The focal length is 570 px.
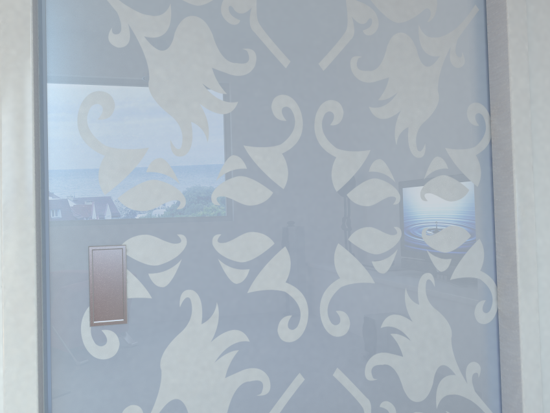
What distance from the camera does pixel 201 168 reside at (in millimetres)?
1684

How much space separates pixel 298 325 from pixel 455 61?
103 cm

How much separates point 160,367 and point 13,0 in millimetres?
1045

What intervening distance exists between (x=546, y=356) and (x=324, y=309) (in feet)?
2.57

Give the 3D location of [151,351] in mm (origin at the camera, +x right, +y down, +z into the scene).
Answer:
(-348, 407, 1637)

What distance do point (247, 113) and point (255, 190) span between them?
0.76 feet

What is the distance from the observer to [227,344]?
5.56 feet

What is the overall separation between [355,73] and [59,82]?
2.92ft

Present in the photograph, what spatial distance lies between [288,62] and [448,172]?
25.7 inches

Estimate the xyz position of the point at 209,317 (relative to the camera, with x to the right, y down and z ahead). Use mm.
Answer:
(-190, 322, 1684)

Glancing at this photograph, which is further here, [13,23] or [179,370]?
[179,370]

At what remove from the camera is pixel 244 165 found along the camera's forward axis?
1721 millimetres

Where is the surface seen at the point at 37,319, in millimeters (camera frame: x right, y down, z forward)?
(-593, 283, 1457)

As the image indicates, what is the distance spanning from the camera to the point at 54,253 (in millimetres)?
1570

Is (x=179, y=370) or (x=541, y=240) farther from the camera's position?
(x=541, y=240)

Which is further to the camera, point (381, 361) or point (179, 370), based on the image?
point (381, 361)

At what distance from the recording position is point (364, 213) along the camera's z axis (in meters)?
1.83

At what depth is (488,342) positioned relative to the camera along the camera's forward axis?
195 cm

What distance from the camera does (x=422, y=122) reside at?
1.89m

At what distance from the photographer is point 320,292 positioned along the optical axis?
5.84 ft

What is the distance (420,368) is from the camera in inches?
73.7

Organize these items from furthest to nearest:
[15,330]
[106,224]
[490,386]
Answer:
[490,386], [106,224], [15,330]

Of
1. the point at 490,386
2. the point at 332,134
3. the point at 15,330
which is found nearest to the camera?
the point at 15,330
